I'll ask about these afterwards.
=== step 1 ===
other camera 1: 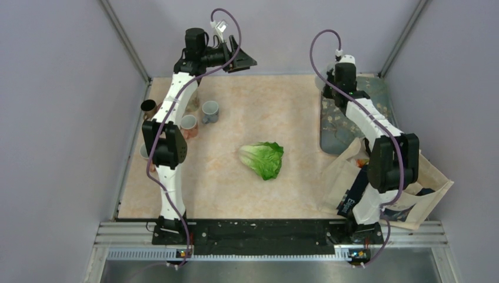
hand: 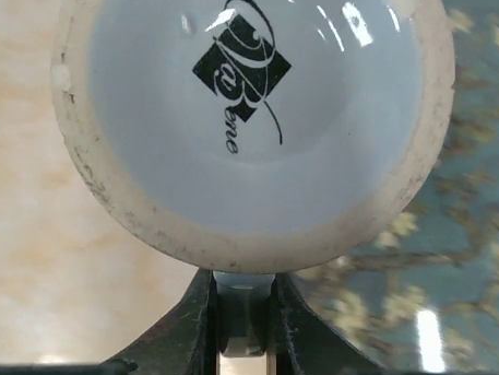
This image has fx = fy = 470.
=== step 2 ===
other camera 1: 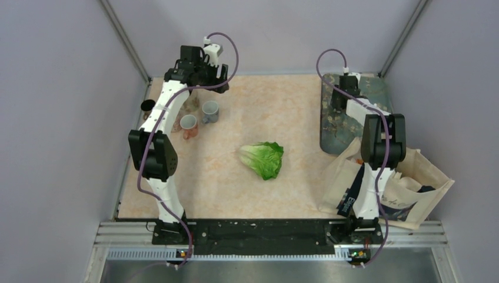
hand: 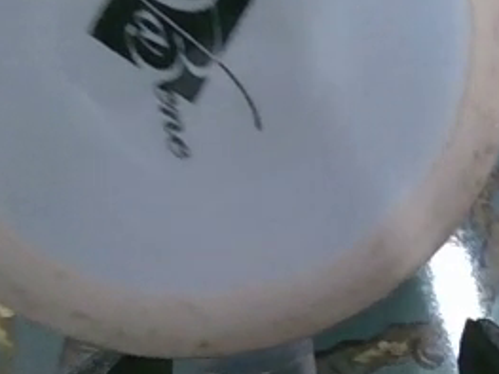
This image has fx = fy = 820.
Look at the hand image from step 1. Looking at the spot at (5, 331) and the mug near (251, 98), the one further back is the spot at (5, 331).
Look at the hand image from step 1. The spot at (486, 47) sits 0.311 metres from the camera.
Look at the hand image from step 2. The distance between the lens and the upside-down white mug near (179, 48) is 0.089 metres.
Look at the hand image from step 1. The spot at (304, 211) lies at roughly 0.087 metres from the camera.
